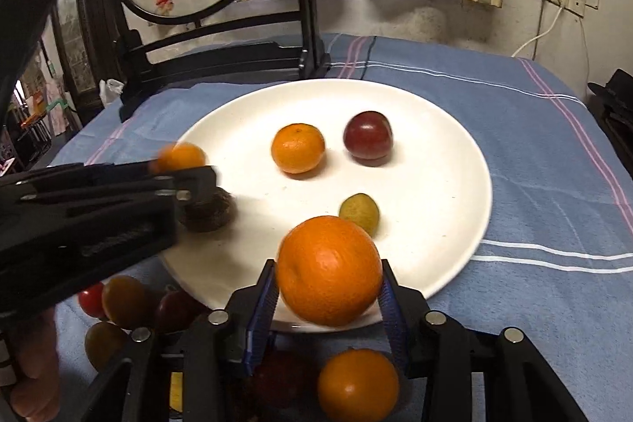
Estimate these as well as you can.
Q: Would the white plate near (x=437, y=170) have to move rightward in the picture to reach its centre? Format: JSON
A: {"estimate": "no"}
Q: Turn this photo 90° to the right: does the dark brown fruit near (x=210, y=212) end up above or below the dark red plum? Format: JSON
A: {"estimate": "above"}
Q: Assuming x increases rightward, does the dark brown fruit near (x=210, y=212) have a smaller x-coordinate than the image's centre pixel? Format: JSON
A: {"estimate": "yes"}
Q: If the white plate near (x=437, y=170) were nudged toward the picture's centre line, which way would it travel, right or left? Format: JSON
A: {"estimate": "left"}
